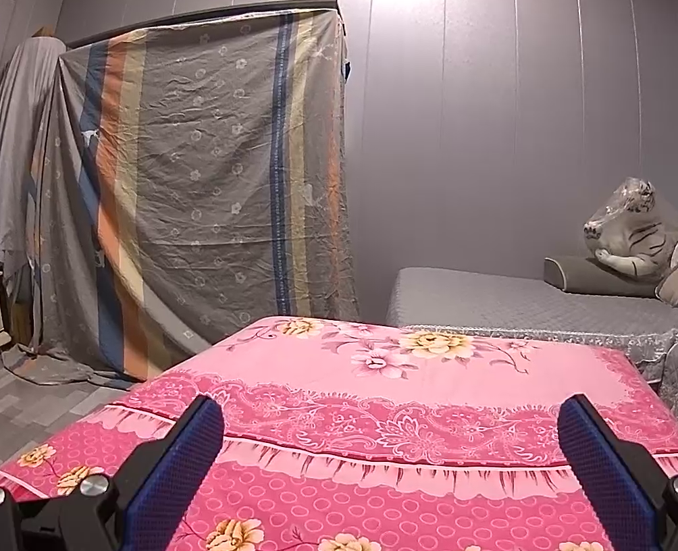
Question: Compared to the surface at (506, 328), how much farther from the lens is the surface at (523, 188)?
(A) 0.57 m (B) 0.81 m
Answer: B

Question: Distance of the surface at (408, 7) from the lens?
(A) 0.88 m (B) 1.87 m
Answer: B

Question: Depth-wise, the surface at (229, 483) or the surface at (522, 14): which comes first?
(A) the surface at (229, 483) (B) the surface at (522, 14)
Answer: A

